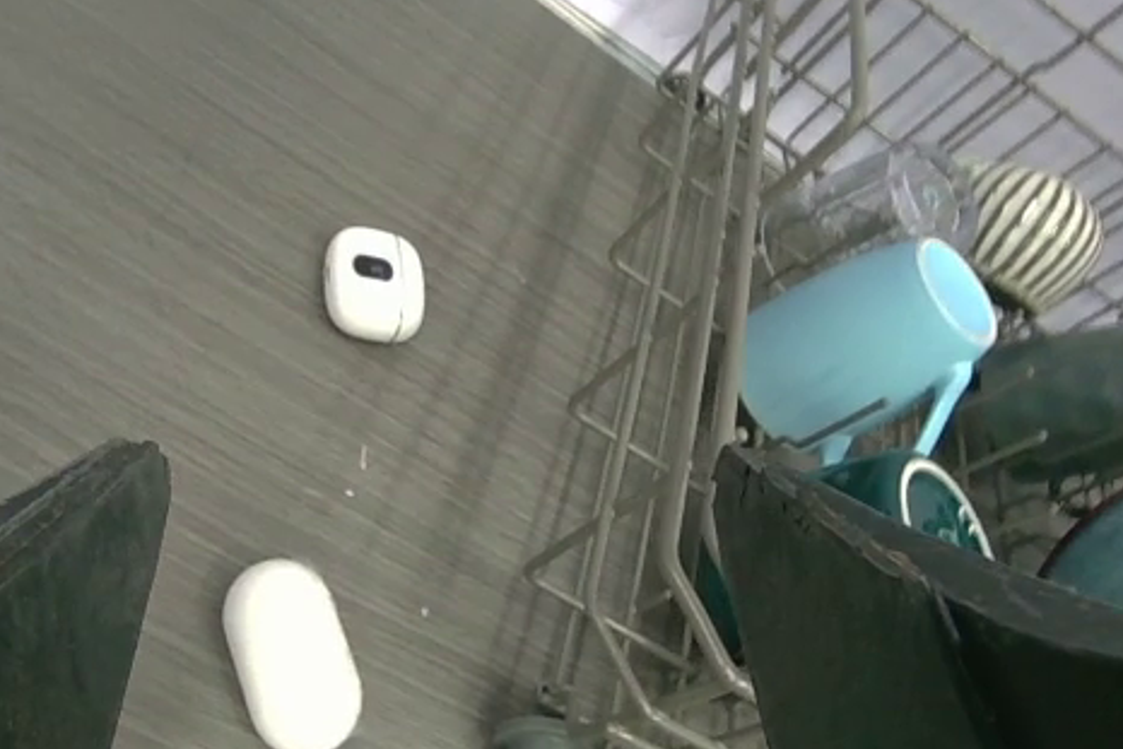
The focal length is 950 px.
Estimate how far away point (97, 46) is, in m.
0.42
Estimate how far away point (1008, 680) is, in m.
0.07
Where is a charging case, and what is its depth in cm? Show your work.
Position in the image: (374, 278)
Edge pixels: (373, 229), (373, 340)
Apparent size = 340 − 229 = 111 px
True size ≈ 5.1 cm
Distance = focal length × true size ÷ apparent size = 950 × 5.1 ÷ 111 = 43.6 cm
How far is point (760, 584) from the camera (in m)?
0.13
